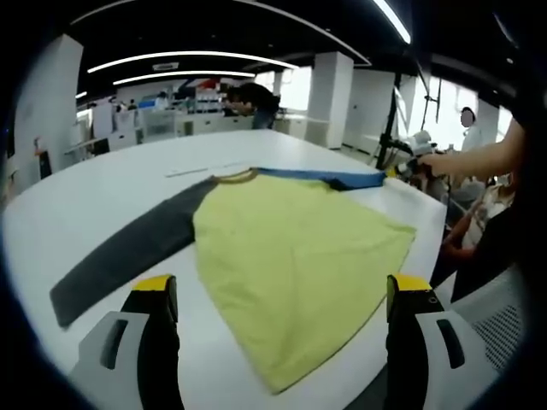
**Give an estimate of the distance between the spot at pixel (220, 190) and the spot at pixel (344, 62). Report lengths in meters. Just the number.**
5.035

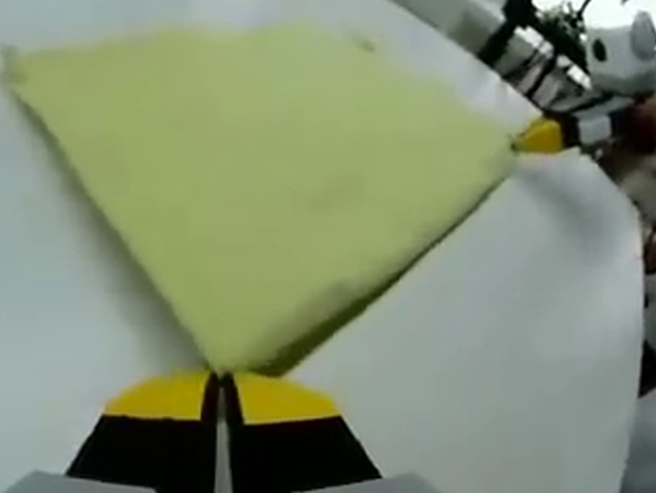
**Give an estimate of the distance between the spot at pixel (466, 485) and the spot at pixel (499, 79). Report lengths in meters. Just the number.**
0.657

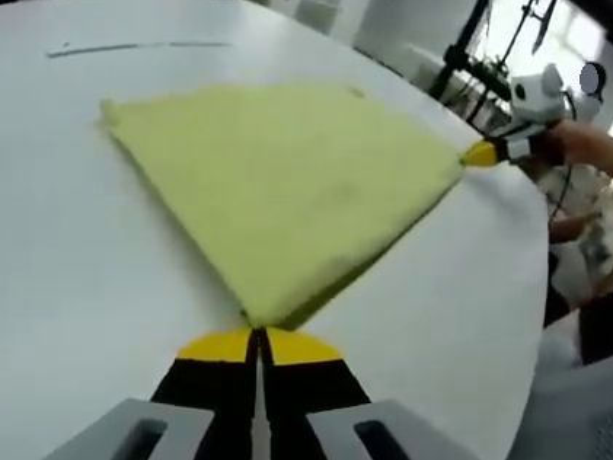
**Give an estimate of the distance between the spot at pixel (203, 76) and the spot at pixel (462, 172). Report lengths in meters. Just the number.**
0.351

